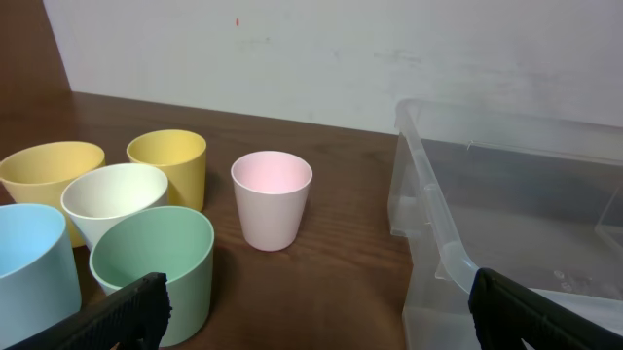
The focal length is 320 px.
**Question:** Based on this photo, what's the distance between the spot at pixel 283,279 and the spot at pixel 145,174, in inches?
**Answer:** approximately 6.4in

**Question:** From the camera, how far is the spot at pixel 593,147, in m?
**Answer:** approximately 0.370m

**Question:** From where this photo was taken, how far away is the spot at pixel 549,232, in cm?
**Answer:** approximately 39.4cm

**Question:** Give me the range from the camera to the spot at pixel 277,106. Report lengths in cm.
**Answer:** approximately 61.3cm

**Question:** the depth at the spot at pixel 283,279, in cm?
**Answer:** approximately 30.2cm

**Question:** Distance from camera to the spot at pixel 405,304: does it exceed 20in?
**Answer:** no

